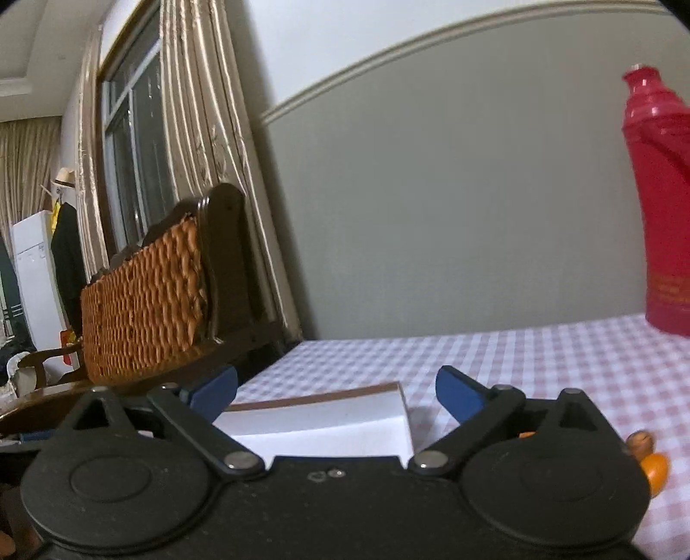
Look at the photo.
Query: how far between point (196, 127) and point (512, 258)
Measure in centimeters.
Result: Between point (196, 127) and point (512, 258), the distance is 80.3 cm.
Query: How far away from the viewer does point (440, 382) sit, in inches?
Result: The camera is separated from point (440, 382) by 5.0 in.
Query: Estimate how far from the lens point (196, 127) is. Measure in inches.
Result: Point (196, 127) lies at roughly 28.2 in from the camera.
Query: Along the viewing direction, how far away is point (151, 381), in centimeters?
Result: Point (151, 381) sits 44.0 cm from the camera.
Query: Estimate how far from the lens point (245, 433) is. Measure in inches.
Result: In this image, the depth of point (245, 433) is roughly 13.9 in.
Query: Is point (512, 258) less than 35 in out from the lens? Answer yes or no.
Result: yes
